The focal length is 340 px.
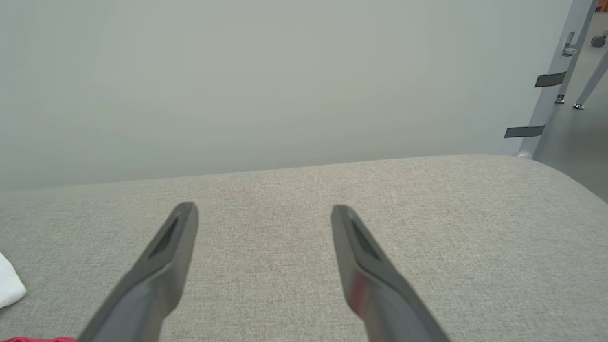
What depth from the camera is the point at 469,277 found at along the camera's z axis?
28.4 centimetres

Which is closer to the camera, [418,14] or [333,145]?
[418,14]

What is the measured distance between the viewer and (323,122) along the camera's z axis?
2.061ft

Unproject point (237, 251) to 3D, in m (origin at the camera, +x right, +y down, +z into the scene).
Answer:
(-0.060, 0.073, 0.302)

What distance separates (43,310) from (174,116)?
0.42 metres

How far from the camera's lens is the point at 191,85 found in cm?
56.9

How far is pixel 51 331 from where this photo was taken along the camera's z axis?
0.748ft

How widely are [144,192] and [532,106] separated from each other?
65.9 centimetres

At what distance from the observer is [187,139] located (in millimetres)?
626

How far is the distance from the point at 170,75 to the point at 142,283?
55.6cm

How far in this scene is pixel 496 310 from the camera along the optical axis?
259mm

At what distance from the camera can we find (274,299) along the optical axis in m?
0.26

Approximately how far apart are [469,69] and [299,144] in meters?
0.30

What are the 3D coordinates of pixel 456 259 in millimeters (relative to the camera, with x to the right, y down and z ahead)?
(126, 74, 301)

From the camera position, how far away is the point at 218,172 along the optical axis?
66.9cm

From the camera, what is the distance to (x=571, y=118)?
1465mm

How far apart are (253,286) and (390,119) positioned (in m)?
0.46

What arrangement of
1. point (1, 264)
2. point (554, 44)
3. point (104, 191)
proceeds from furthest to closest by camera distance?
1. point (554, 44)
2. point (104, 191)
3. point (1, 264)

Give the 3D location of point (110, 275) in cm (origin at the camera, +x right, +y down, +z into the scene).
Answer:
(-17.1, 9.2, 27.4)

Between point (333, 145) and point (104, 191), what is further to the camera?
point (333, 145)

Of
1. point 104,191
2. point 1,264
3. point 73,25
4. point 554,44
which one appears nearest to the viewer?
point 1,264

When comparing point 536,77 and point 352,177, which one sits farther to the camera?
point 536,77

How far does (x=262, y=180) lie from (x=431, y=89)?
0.36 meters
